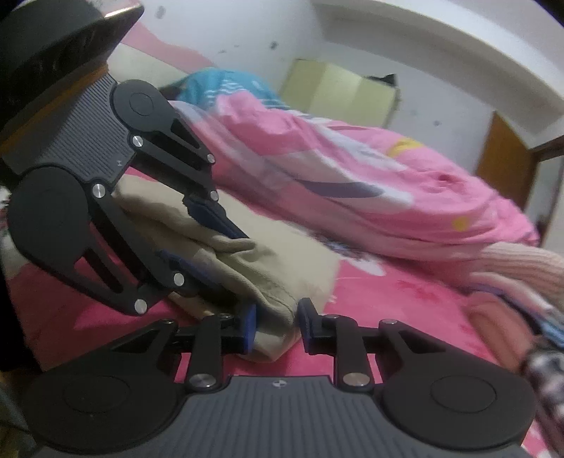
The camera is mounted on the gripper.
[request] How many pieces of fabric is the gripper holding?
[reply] Just one
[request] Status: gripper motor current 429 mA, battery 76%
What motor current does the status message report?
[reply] 429 mA
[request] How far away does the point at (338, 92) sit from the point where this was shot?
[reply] Measured from the camera, the point at (338, 92) is 217 cm away.
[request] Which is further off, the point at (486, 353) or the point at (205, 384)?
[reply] From the camera's viewpoint, the farther of the point at (486, 353) and the point at (205, 384) is the point at (486, 353).
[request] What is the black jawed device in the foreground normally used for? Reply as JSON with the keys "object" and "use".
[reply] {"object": "gripper", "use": "grasping and holding items"}
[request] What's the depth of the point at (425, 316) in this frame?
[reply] From the lens, the point at (425, 316) is about 36 cm away.
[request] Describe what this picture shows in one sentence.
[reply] A black gripper is closed around a piece of beige fabric on a pink surface, with a large heap of pink patterned cloth and other fabric behind it.
